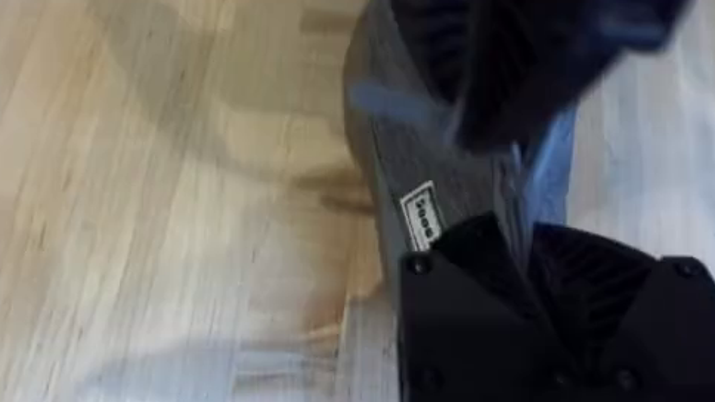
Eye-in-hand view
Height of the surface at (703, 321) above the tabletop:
177 mm
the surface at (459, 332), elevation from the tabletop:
173 mm
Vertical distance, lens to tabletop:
268 mm
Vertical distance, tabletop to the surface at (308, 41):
0 mm
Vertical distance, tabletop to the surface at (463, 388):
181 mm
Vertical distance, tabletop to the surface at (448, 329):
172 mm
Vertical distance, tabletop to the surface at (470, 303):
168 mm
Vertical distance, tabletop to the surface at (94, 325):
0 mm
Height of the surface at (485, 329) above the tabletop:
173 mm
